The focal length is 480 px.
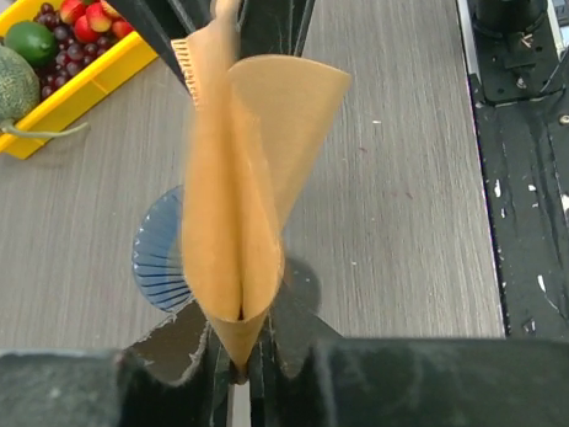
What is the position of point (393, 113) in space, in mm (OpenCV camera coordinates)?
(118, -108, 529)

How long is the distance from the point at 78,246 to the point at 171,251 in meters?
0.304

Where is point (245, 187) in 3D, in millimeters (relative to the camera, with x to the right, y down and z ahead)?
(-7, -5, 89)

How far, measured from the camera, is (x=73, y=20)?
26.21 inches

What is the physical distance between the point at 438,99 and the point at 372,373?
0.527 meters

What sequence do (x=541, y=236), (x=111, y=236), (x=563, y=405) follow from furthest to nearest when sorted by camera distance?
(x=111, y=236) → (x=541, y=236) → (x=563, y=405)

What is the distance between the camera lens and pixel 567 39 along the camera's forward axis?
493mm

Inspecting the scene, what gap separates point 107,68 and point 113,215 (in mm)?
203

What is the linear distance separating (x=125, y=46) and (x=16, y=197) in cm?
27.7

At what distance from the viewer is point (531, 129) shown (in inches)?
18.71

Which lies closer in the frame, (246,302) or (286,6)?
(246,302)

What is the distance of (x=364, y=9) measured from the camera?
58.8cm

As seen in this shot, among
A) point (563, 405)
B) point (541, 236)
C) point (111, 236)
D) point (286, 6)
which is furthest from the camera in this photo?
point (111, 236)

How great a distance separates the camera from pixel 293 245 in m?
0.517

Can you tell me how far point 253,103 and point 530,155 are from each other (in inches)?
17.63

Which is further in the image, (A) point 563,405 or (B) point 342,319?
(B) point 342,319

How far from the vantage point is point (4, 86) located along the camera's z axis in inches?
23.39

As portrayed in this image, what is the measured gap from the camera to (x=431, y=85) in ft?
1.725

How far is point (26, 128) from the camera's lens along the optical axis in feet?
2.088

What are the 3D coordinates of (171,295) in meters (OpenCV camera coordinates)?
(-0.081, 0.059, 0.340)

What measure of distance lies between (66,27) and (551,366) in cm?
78.1

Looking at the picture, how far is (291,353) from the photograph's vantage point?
0.251ft
